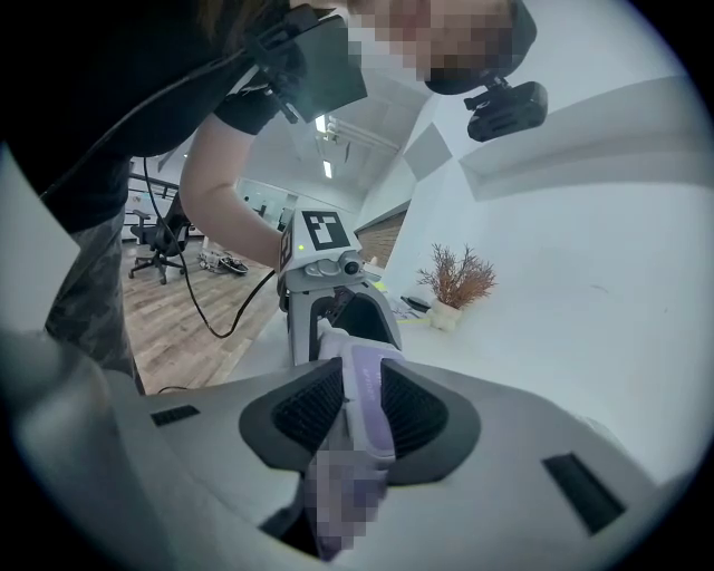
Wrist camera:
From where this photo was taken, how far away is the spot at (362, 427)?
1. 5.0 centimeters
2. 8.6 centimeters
2
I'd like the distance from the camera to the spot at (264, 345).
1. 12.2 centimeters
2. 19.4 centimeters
2
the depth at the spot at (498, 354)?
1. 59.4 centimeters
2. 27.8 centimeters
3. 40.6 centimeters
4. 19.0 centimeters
3
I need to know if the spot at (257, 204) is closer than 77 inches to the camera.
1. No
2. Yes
1
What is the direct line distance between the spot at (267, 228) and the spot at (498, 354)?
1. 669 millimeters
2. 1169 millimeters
1
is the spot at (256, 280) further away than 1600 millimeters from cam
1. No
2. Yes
2
